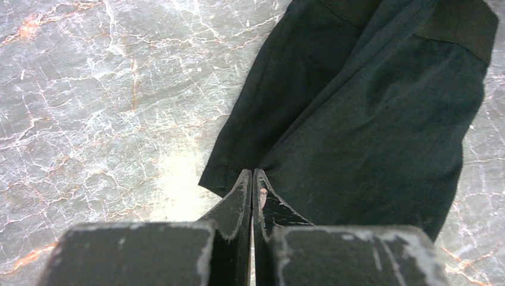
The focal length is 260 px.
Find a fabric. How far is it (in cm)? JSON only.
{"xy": [360, 99], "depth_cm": 20.8}
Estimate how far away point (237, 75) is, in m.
0.213
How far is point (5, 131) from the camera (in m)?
0.197
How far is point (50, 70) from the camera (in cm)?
20.0
